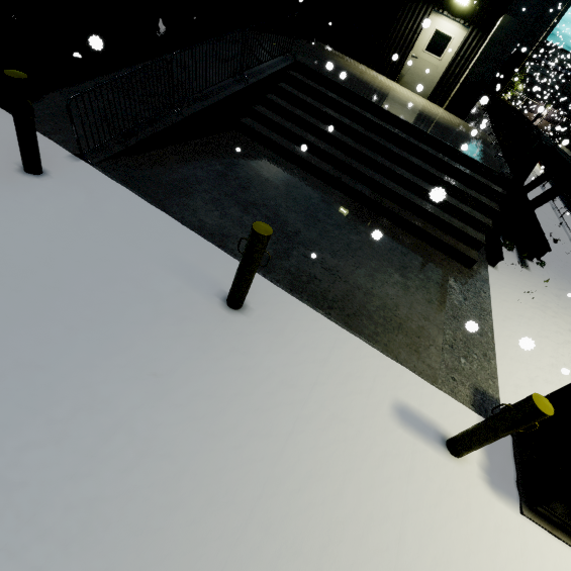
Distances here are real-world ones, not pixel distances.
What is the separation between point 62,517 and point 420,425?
11.3ft

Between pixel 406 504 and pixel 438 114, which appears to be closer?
pixel 406 504

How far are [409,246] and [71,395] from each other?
6489mm

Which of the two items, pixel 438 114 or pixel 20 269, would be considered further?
pixel 438 114

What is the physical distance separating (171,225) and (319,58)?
942 centimetres

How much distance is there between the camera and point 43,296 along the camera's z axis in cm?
316

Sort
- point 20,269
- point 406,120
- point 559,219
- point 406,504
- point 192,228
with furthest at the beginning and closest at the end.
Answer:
point 559,219
point 406,120
point 192,228
point 20,269
point 406,504

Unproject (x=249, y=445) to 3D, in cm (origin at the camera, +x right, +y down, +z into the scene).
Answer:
(-33, 143, 286)

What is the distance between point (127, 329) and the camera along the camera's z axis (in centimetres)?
322

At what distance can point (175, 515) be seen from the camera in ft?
7.65

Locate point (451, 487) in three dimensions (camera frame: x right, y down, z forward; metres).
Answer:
(1.71, 2.09, 3.28)

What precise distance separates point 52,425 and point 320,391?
243 cm

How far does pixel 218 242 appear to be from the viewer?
4812 mm

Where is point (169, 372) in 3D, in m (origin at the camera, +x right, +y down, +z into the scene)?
(-1.12, 0.84, 3.08)

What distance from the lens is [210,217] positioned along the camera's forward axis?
16.9 ft

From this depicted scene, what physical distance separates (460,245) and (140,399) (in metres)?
7.28

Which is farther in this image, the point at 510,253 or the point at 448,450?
the point at 510,253

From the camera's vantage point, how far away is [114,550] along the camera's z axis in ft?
6.87

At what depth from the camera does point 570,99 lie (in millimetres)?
54068

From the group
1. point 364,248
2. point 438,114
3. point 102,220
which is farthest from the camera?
point 438,114

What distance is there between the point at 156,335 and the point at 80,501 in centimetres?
149

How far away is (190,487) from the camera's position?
2.48 metres

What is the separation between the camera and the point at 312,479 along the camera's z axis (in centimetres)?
285
